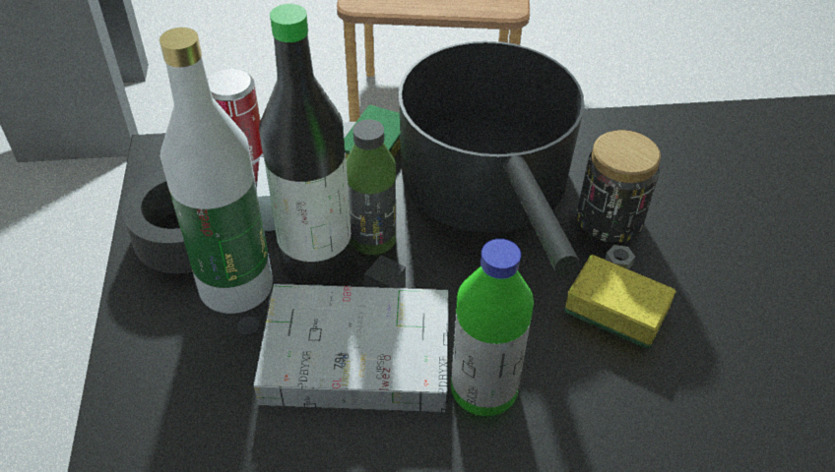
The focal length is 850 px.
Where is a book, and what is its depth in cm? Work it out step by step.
Pixel: (354, 348)
Edges: (262, 344), (446, 351)
Apparent span = sqrt((446 - 262)^2 + (351 - 344)^2) = 184 px
True span: about 17.2 cm
Distance = focal length * true span / apparent span = 850 * 17.2 / 184 = 79.5 cm
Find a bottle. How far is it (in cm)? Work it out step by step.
Pixel: (491, 331)
Edges: (456, 321), (528, 333)
Apparent span = sqrt((528 - 456)^2 + (333 - 321)^2) = 73 px
True span: about 6.0 cm
Distance = focal length * true span / apparent span = 850 * 6.0 / 73 = 69.9 cm
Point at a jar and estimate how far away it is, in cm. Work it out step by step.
Pixel: (618, 186)
Edges: (604, 240), (632, 132)
Apparent span = sqrt((632 - 604)^2 + (240 - 132)^2) = 112 px
True span: about 11.9 cm
Distance = focal length * true span / apparent span = 850 * 11.9 / 112 = 90.3 cm
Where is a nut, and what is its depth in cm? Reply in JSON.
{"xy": [621, 254], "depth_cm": 90.4}
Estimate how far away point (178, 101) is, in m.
0.69
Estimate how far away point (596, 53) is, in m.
2.58
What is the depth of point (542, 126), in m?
1.02
